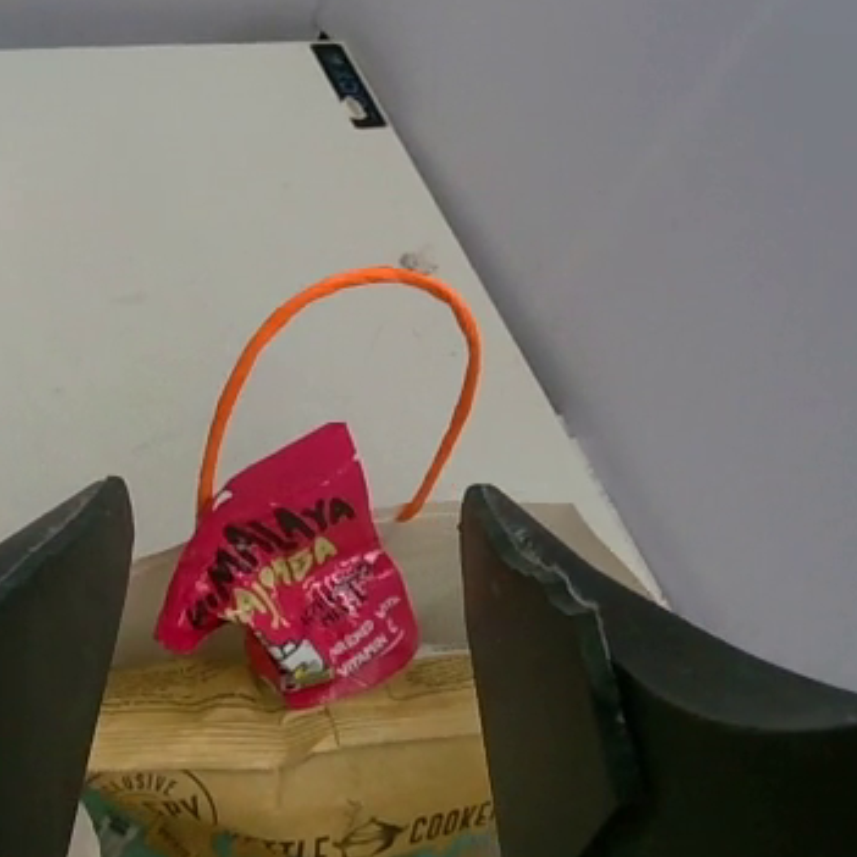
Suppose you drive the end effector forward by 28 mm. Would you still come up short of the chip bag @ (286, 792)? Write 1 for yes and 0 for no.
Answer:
0
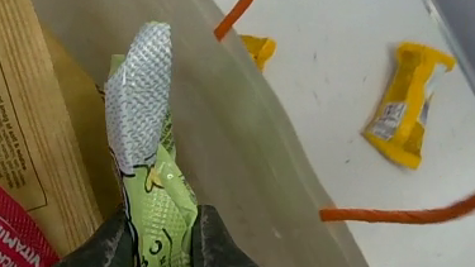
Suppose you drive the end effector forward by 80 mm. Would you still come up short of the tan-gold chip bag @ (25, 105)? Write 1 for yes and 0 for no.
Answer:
0
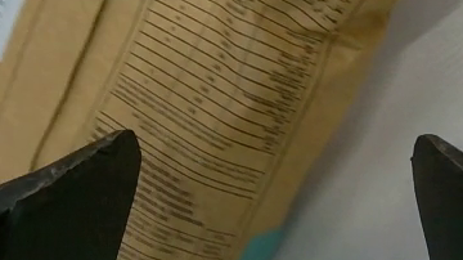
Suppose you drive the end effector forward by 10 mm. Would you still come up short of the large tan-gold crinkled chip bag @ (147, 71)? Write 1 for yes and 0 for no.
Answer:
1
